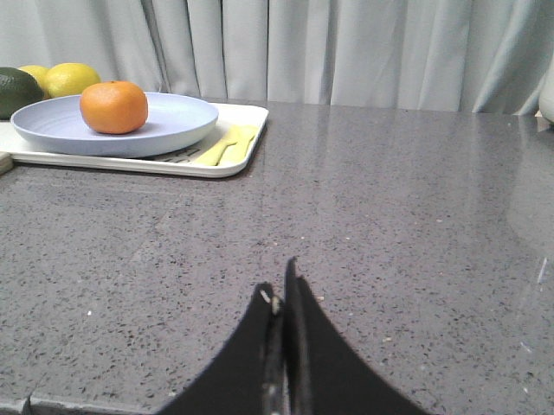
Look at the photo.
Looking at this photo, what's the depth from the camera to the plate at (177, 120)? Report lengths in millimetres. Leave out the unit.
575
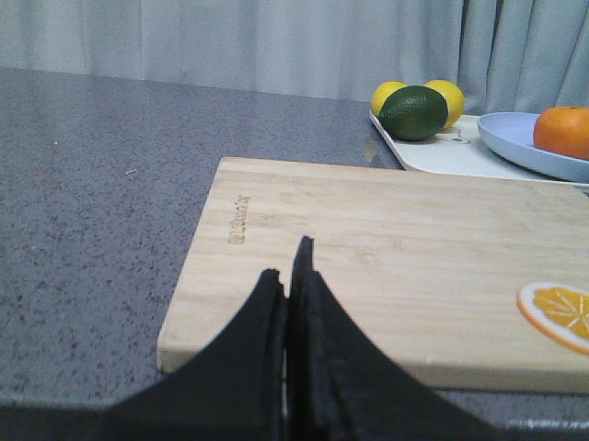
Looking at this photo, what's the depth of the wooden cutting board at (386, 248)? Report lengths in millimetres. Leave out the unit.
283
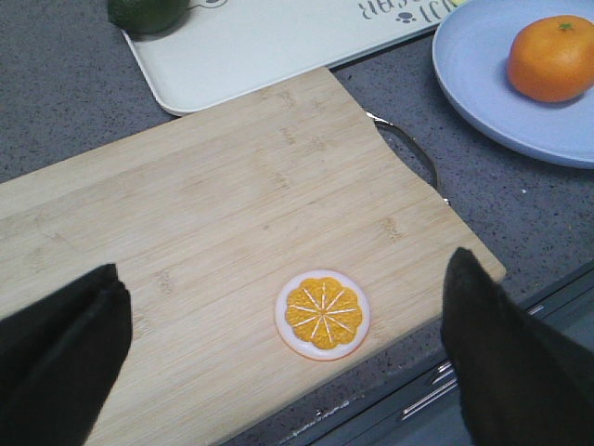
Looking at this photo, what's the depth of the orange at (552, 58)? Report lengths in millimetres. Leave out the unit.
360
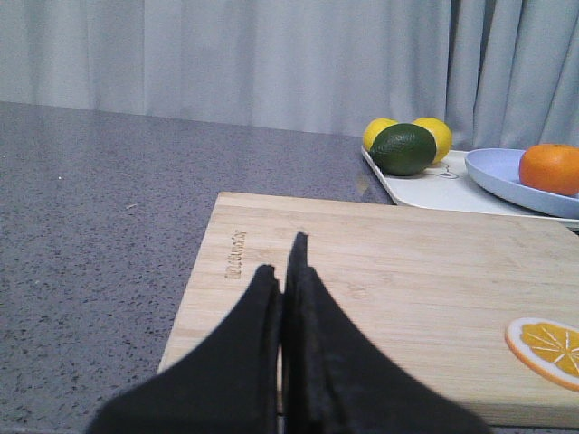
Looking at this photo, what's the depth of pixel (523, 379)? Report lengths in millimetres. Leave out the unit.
218
